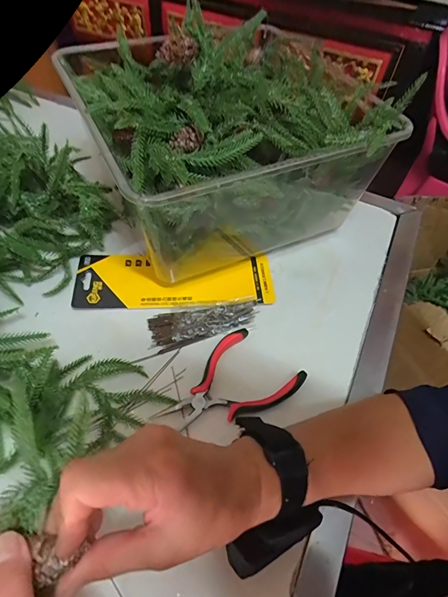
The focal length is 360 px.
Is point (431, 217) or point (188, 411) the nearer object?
point (188, 411)

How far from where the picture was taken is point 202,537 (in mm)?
194

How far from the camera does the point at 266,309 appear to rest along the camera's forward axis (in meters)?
0.400

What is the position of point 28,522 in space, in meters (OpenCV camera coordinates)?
(-0.105, 0.120, 0.189)

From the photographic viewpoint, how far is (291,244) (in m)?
0.465

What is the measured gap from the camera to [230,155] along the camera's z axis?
1.078 ft

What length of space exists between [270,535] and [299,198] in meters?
0.308

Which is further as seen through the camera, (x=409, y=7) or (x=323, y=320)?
(x=409, y=7)

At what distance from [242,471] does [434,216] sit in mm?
1094

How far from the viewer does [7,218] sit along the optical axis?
1.441 feet

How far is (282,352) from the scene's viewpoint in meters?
0.379

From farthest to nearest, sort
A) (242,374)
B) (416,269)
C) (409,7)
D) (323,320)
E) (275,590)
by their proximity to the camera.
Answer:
1. (416,269)
2. (409,7)
3. (323,320)
4. (242,374)
5. (275,590)

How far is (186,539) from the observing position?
19.0 cm

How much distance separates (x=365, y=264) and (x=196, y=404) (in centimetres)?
28.0

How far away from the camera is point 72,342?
36.9 centimetres

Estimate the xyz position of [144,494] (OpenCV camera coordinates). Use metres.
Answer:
(-0.039, 0.096, 0.174)

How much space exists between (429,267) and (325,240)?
93.4cm

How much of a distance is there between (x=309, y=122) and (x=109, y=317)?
280 millimetres

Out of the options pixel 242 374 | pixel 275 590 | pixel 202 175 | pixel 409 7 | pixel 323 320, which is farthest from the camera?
pixel 409 7

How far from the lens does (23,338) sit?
1.094 feet

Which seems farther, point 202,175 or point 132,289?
point 132,289

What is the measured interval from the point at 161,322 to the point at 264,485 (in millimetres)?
203

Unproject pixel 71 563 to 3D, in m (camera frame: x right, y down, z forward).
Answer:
(-0.082, 0.142, 0.188)
